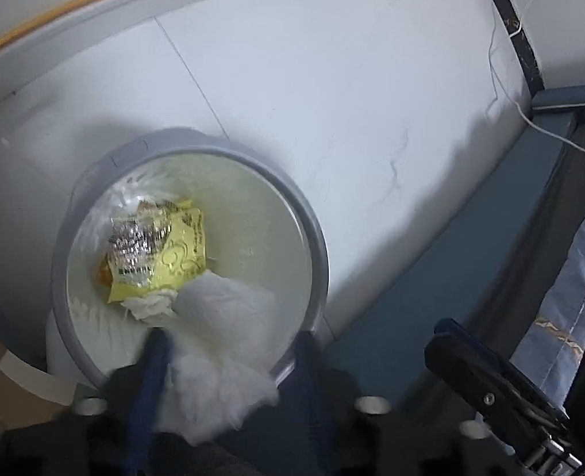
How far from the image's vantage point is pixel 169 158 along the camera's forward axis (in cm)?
22.9

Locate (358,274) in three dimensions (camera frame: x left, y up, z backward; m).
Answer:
(-0.118, -0.063, -0.619)

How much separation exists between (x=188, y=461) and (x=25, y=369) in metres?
0.157

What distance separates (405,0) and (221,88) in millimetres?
557

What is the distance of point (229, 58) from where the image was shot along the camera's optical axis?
470 mm

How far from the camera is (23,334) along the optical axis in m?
0.352

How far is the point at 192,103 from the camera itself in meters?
0.449

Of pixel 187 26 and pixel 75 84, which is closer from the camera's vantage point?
pixel 75 84

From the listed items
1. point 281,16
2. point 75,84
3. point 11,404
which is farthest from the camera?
point 281,16

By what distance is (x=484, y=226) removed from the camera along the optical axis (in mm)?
619

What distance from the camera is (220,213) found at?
393mm

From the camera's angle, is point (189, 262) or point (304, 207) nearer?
point (304, 207)

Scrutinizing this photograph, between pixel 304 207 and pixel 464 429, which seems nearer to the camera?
pixel 464 429

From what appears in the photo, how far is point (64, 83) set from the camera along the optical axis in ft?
1.163

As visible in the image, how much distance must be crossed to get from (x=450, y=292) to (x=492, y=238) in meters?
0.152

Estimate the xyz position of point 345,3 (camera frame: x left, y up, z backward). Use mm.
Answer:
(-124, 454, -578)

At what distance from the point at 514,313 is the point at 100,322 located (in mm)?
520

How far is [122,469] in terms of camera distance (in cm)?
6.1

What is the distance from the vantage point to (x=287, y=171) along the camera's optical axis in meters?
0.532

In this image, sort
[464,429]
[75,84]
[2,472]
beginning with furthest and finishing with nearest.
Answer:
[75,84]
[464,429]
[2,472]

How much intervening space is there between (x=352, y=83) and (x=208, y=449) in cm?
59.5

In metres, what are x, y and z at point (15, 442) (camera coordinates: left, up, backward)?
(0.065, -0.050, -0.055)

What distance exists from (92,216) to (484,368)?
0.784ft
